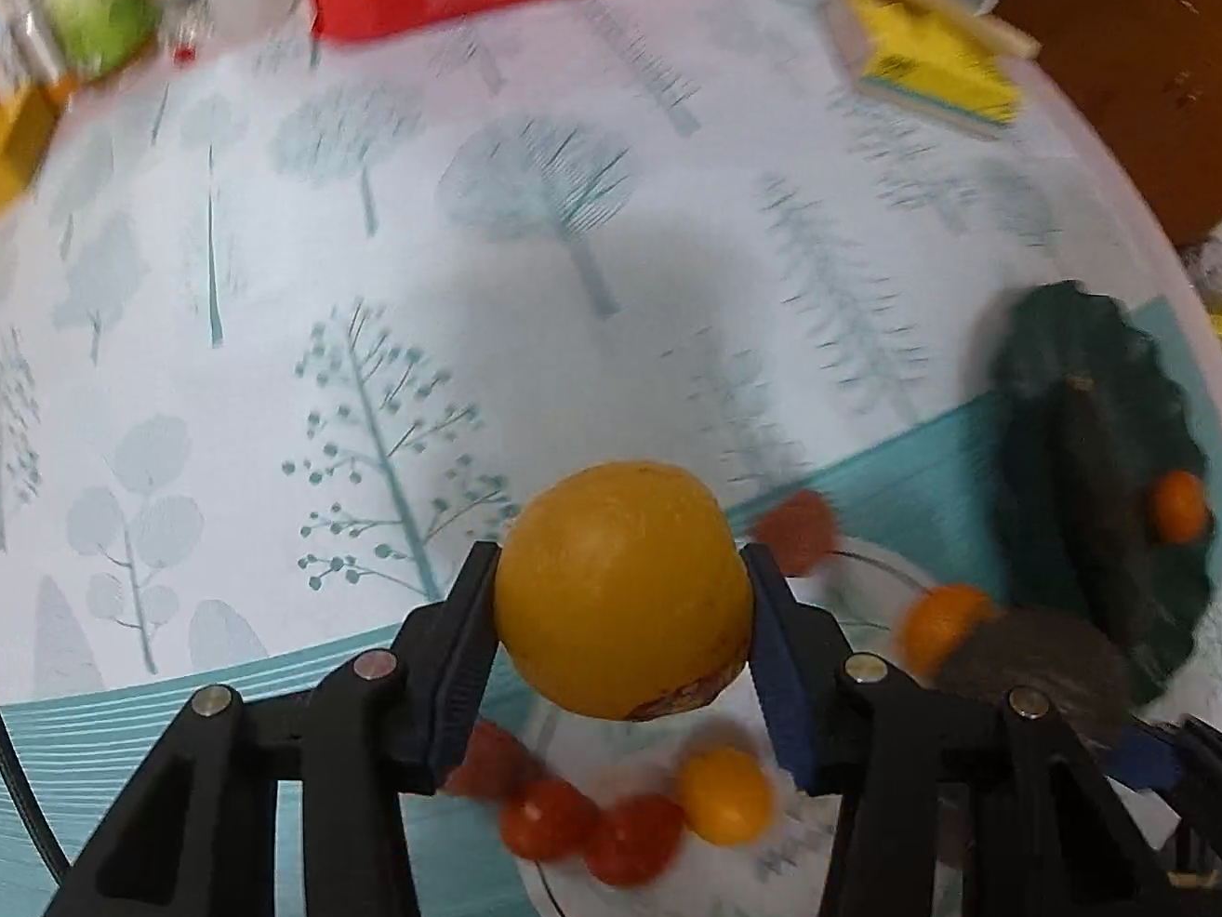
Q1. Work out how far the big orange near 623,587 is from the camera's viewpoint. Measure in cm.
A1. Approximately 9.2 centimetres

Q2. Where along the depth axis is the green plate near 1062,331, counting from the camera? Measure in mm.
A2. Approximately 244 millimetres

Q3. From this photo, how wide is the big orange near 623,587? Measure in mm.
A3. Approximately 47 millimetres

